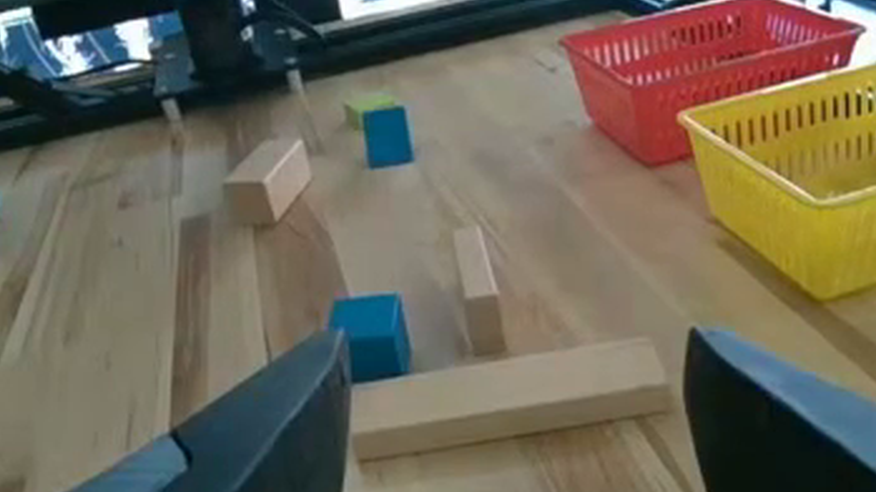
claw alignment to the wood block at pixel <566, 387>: 3.4 centimetres to the right / 11.1 centimetres down
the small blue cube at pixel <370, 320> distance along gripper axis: 20.7 centimetres
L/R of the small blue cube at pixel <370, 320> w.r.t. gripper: left
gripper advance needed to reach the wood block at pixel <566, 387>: 17.2 centimetres
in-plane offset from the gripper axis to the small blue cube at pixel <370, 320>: 4.3 centimetres to the left / 10.0 centimetres down
